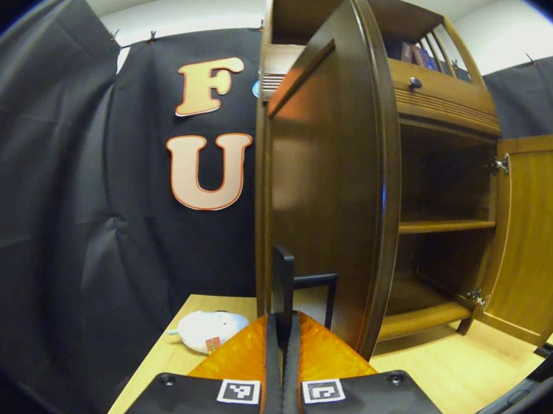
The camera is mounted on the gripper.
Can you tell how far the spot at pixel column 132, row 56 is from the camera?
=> Around 81.3 cm
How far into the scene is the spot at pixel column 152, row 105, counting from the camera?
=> Around 83.7 cm
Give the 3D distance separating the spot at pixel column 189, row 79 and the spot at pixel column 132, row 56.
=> Around 45.2 cm
